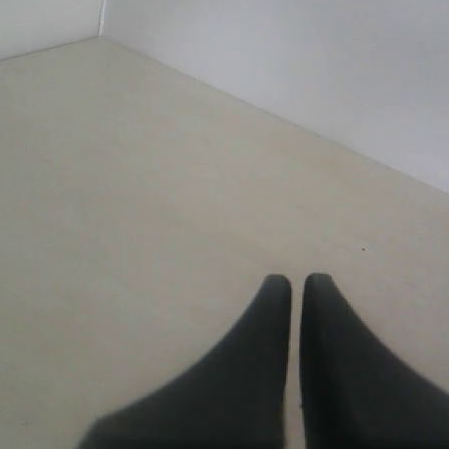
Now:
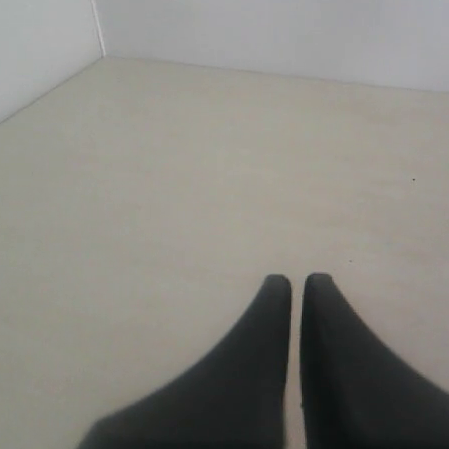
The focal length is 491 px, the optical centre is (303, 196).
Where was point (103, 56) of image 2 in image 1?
[98, 35]
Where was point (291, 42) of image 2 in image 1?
[282, 83]
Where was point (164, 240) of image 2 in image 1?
[105, 236]
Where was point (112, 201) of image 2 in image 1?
[62, 180]
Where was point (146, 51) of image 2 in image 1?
[139, 43]
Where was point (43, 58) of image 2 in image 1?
[35, 17]
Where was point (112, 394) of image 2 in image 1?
[7, 382]
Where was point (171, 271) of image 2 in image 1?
[104, 270]
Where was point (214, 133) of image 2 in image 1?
[184, 144]
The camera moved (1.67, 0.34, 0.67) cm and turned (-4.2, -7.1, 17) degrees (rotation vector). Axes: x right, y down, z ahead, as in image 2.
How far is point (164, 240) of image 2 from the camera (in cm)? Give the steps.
Same point in image 1: (105, 236)
Lens distortion: small
With the camera's turn undone = (105, 236) rotated by (4.2, 7.1, -17) degrees = (187, 244)
Shift in x = 187 − 164 = 23 px
Pixels from centre = 187 − 303 = -116 px
Depth = (focal length × move right − pixels from centre × move ahead) / shift = (491 × 1.67 − (-116) × 0.67) / 23 = (819.97 − (-77.72)) / 23 = 897.69 / 23 = 39.0 cm
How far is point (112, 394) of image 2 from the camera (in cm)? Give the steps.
Same point in image 1: (7, 382)
Lens distortion: small
With the camera's turn undone = (7, 382) rotated by (4.2, 7.1, -17) degrees = (146, 396)
Shift in x = 146 − 112 = 34 px
Pixels from centre = 146 − 303 = -157 px
Depth = (focal length × move right − pixels from centre × move ahead) / shift = (491 × 1.67 − (-157) × 0.67) / 34 = (819.97 − (-105.19)) / 34 = 925.16 / 34 = 27.2 cm
